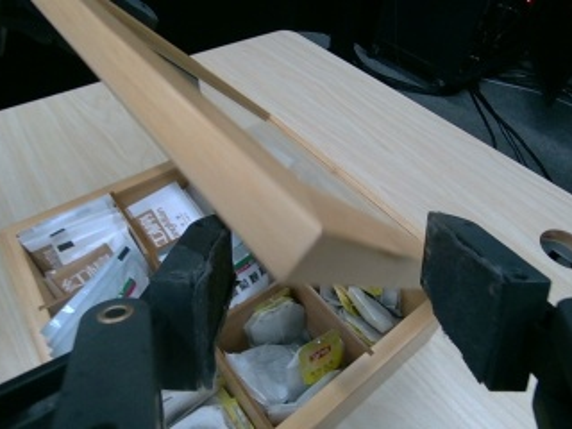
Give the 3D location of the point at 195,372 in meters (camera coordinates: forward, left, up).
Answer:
(0.073, 0.017, -0.030)

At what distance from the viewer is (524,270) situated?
6.9 centimetres

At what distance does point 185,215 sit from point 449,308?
0.856ft

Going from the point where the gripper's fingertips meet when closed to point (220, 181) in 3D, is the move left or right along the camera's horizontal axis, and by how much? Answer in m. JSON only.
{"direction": "left", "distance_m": 0.024}

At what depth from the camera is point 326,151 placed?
18.22 inches

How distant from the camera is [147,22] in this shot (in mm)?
249

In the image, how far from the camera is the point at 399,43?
1744 millimetres

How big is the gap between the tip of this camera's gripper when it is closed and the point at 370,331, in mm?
171

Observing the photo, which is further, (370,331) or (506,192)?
(506,192)

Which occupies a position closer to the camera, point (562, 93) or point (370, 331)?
point (370, 331)

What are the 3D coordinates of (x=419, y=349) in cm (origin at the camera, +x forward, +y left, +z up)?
(29.5, -10.2, -10.4)

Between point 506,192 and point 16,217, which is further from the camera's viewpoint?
point 506,192

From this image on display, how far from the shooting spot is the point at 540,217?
1.329 ft

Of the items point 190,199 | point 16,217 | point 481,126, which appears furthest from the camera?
point 481,126

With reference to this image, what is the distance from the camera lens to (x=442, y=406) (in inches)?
10.79

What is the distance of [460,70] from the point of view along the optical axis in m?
1.670

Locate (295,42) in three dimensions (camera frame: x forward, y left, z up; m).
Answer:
(0.654, -0.017, 0.292)

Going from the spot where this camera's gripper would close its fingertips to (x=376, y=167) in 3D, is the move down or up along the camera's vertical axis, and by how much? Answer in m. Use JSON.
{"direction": "up", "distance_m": 0.063}

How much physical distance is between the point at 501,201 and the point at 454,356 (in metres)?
0.203

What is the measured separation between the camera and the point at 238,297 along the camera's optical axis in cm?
25.7

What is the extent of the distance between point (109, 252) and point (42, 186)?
0.596 feet

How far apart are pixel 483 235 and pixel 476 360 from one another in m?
0.026

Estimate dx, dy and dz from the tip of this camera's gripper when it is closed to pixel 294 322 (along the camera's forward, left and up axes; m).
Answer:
(0.156, 0.006, -0.066)

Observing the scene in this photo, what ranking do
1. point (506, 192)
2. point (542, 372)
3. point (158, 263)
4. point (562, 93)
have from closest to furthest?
point (542, 372) < point (158, 263) < point (506, 192) < point (562, 93)

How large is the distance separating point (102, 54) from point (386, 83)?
1809mm

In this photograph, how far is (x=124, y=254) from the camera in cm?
24.5
